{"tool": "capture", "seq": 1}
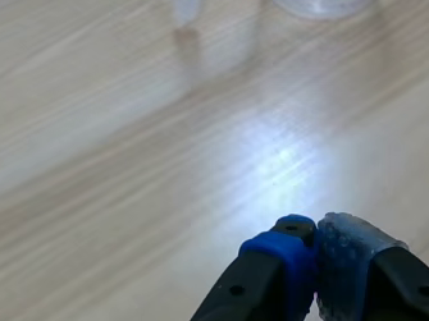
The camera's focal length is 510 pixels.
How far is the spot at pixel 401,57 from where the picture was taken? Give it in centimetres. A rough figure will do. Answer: 30
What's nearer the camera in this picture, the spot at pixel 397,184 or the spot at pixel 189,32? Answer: spot at pixel 397,184
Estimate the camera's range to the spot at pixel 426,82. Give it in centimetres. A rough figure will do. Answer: 28
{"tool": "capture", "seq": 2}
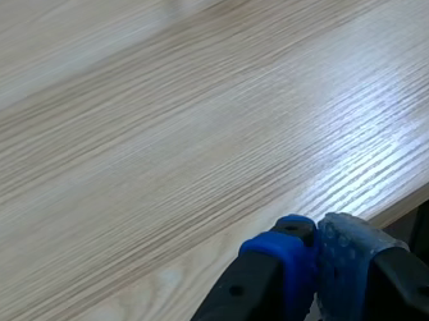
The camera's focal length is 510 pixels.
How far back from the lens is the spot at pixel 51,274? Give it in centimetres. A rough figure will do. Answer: 25
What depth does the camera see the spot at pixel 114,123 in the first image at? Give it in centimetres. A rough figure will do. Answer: 28
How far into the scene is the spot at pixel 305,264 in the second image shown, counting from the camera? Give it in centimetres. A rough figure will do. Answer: 11
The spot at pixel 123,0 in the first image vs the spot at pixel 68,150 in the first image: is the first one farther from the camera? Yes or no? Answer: yes
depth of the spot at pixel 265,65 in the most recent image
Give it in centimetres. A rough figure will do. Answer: 31
